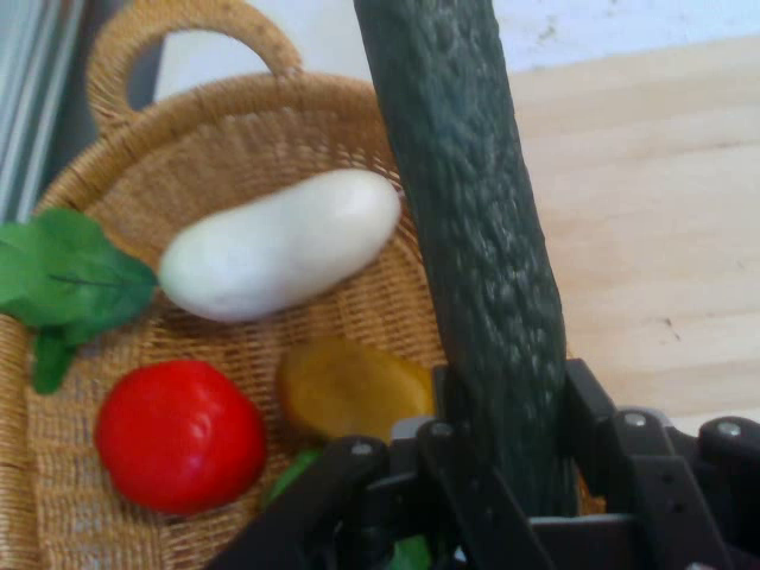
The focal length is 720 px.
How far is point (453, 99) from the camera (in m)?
0.154
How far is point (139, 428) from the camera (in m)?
0.322
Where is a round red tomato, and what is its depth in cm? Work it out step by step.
Location: (179, 437)
Opposite edges: (101, 457), (261, 417)
Apparent span = sqrt((261 - 101)^2 + (457 - 417)^2) = 165 px
Real span ≈ 7.3 cm
Distance from the camera = focal length * real span / apparent span = 720 * 7.3 / 165 = 31.9 cm
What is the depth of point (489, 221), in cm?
15.7
